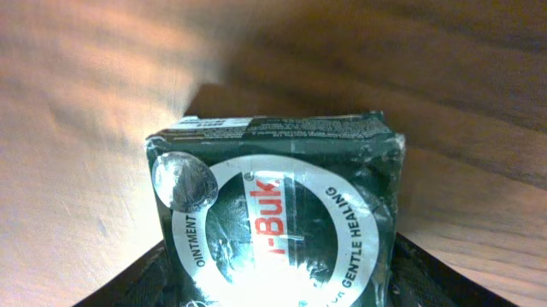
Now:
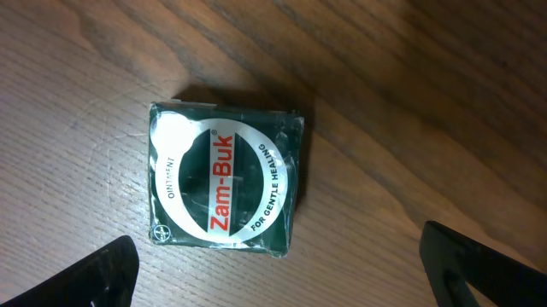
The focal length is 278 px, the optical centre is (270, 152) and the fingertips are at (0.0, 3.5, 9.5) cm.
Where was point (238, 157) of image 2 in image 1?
[294, 209]
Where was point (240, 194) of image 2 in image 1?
[302, 258]
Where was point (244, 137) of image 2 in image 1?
[300, 180]
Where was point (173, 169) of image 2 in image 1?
[197, 230]
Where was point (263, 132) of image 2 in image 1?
[332, 170]
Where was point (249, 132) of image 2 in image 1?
[307, 172]
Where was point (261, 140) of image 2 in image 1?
[330, 181]
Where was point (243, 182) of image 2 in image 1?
[304, 242]
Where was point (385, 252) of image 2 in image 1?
out of view
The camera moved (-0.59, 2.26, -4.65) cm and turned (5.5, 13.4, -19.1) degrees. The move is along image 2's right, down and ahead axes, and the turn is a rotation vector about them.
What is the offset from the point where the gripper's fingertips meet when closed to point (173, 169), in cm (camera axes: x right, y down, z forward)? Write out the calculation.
Match in image 1: (197, 230)
Lens distortion: small
With the camera's turn undone = (197, 230) rotated by (-5.5, -13.4, 19.1) degrees = (89, 225)
Parallax in x = 89 - 173 = -84 px
Pixels from centre = 89 - 270 = -181 px
Depth = (focal length * move right - pixels from centre * move ahead) / parallax = (278 * (-0.59) - (-181) * (-4.65)) / (-84) = (-164.02 - 841.65) / (-84) = -1005.67 / (-84) = 12.0 cm
Right of the camera = (x - centre x) * depth / focal length = (173 - 270) * 12.0 / 278 = -4.2 cm
Down from the camera = (y - centre y) * depth / focal length = (169 - 152) * 12.0 / 278 = 0.7 cm
From the fingertips = (right, down, depth) - fingertips = (-4.2, 0.7, 12.0) - (0.0, 3.5, 9.5) = (-4.2, -2.8, 2.5) cm
If I closed now, would that point be between the fingertips? no
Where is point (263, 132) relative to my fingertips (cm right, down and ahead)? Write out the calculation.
Match in image 1: (332, 170)
Lens distortion: small
With the camera's turn undone = (332, 170) rotated by (-5.5, -13.4, 19.1) degrees = (254, 205)
Parallax in y = 205 - 132 = 73 px
Pixels from centre = 205 - 152 = 53 px
Depth = (focal length * move down - pixels from centre * move ahead) / parallax = (278 * 2.26 - 53 * (-4.65)) / 73 = (628.28 - (-246.45)) / 73 = 874.73 / 73 = 12.0 cm
Right of the camera = (x - centre x) * depth / focal length = (263 - 270) * 12.0 / 278 = -0.3 cm
Down from the camera = (y - centre y) * depth / focal length = (132 - 152) * 12.0 / 278 = -0.9 cm
From the fingertips = (right, down, depth) - fingertips = (-0.3, -0.9, 12.0) - (0.0, 3.5, 9.5) = (-0.3, -4.4, 2.5) cm
If I closed now, would that point be between the fingertips? no
